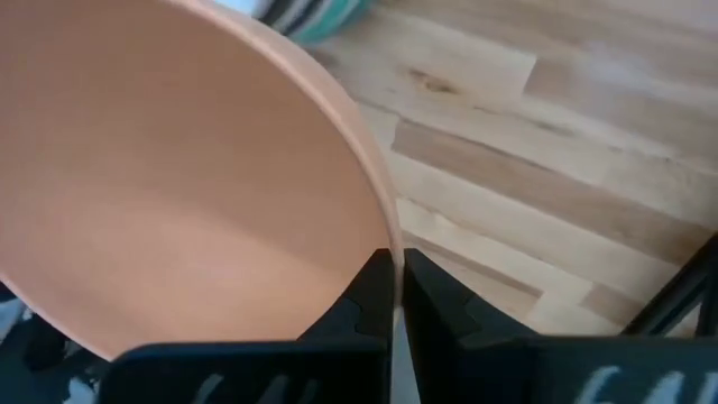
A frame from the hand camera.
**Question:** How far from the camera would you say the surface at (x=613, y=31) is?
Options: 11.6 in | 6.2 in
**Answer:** 11.6 in

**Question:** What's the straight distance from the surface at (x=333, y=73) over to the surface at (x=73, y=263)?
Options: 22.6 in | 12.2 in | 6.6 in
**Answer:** 12.2 in

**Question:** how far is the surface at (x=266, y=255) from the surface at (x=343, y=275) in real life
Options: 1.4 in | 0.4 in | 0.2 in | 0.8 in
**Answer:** 1.4 in

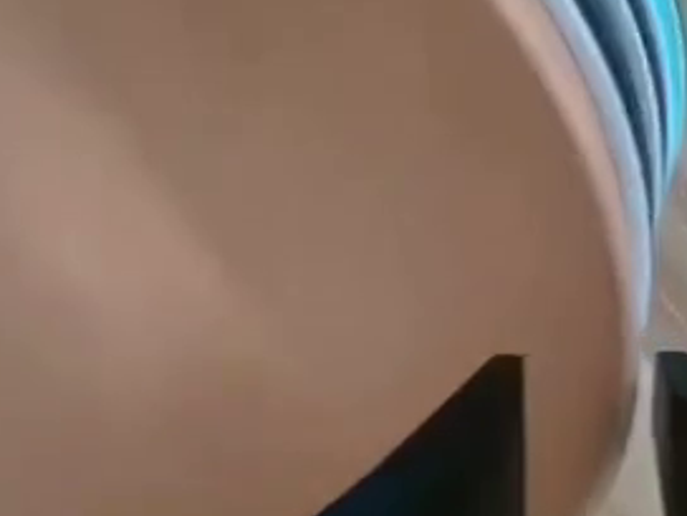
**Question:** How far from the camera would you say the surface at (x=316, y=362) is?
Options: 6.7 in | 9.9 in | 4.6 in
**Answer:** 6.7 in

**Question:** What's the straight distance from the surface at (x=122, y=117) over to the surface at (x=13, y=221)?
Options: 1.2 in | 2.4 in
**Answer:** 1.2 in

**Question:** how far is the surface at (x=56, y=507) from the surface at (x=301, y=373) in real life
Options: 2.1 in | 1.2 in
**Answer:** 2.1 in

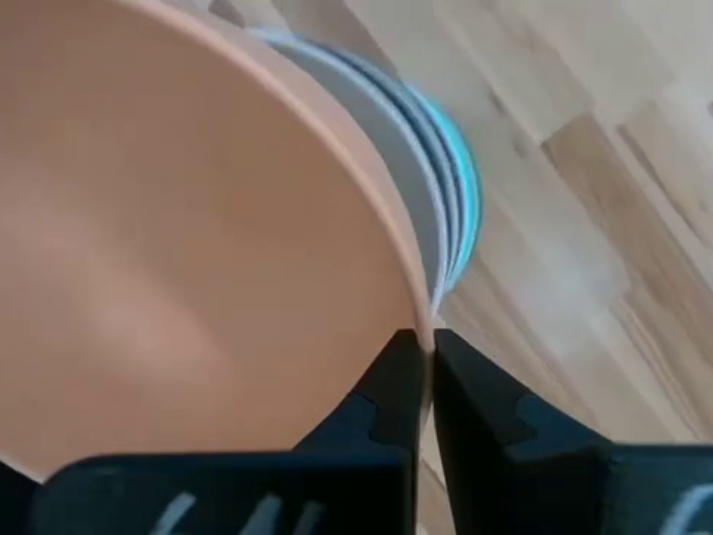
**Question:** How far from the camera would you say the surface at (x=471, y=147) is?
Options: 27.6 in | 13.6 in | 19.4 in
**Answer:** 13.6 in

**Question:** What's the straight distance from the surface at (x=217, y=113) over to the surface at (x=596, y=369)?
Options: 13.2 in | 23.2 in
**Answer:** 13.2 in

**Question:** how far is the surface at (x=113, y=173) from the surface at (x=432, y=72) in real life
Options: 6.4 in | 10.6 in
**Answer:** 10.6 in

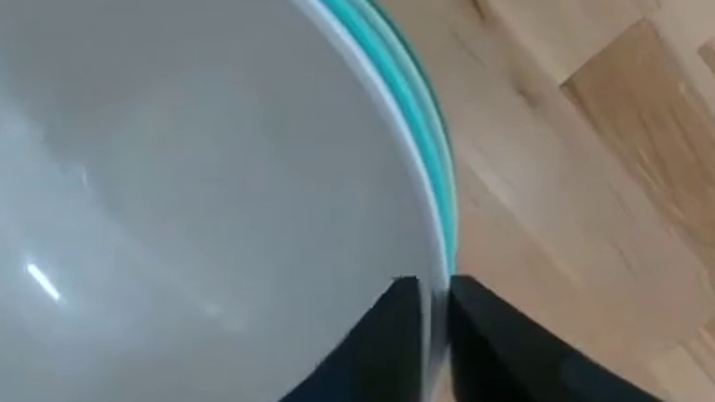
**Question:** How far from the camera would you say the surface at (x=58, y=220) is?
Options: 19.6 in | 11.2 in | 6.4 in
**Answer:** 6.4 in

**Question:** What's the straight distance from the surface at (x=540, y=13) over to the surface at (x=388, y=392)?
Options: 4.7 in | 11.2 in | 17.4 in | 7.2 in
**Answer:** 7.2 in

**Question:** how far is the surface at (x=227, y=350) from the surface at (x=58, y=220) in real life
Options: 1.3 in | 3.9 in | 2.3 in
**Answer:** 2.3 in

